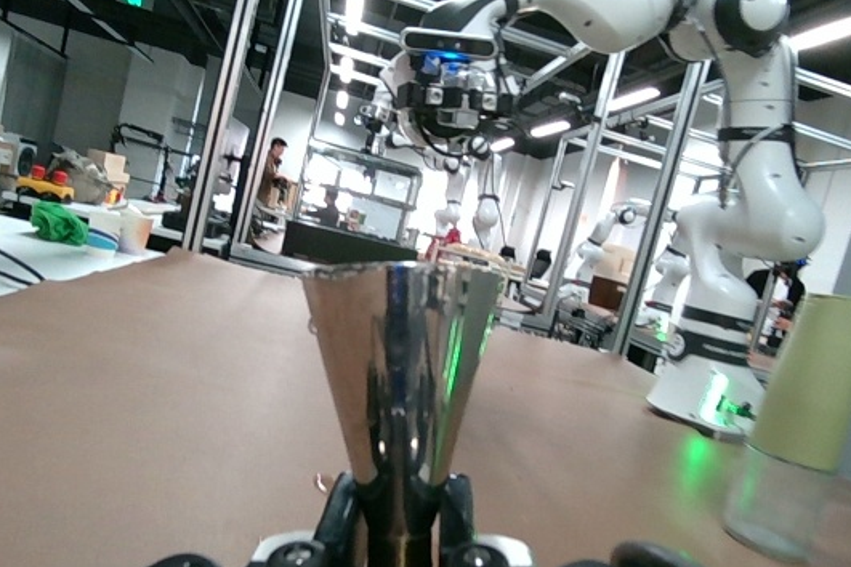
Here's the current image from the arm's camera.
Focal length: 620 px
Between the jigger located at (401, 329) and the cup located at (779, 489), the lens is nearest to the jigger.
